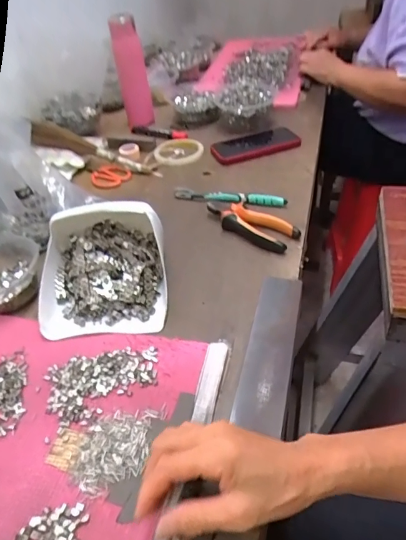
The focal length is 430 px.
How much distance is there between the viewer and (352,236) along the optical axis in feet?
4.459

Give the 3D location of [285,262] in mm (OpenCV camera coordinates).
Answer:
(110, -10, 568)

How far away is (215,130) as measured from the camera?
3.010 feet

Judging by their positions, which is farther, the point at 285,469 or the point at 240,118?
the point at 240,118

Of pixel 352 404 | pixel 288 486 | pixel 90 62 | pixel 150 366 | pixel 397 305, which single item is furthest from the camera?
pixel 90 62

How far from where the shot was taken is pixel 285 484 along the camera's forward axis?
29.6 centimetres

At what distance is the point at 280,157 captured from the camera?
0.793m

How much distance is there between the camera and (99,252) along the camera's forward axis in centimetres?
54.0

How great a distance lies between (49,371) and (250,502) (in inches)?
10.29

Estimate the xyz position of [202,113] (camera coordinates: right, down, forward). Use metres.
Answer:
(-0.002, -0.344, 0.936)

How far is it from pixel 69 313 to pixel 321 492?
1.123ft

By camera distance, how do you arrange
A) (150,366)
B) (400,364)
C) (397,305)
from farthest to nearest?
(400,364) > (397,305) > (150,366)

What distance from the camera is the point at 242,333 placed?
19.05 inches

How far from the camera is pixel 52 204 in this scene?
0.659 m

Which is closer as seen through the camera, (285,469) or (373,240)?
(285,469)

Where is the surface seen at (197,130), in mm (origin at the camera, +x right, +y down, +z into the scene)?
(-13, -301, 918)

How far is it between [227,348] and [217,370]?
0.032m

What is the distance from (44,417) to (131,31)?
734 mm

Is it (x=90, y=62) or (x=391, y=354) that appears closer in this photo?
(x=391, y=354)

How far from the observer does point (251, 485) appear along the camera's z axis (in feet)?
0.964

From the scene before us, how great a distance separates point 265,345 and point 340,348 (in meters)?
0.671

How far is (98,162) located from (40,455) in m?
0.578

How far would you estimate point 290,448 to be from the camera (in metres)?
0.325
